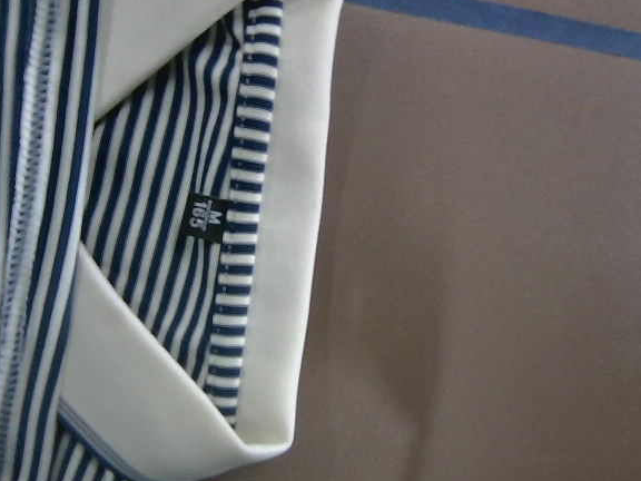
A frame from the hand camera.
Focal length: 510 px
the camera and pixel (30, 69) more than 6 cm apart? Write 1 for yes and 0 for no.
1
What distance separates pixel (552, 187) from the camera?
Looks like 19.1 cm.
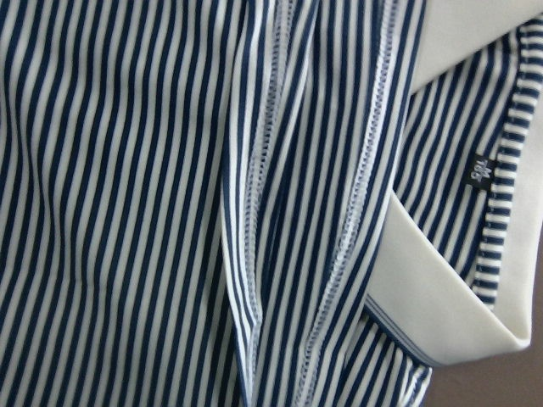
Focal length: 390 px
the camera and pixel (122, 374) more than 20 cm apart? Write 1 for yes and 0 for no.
0
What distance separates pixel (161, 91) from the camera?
Looks like 16.0 cm.
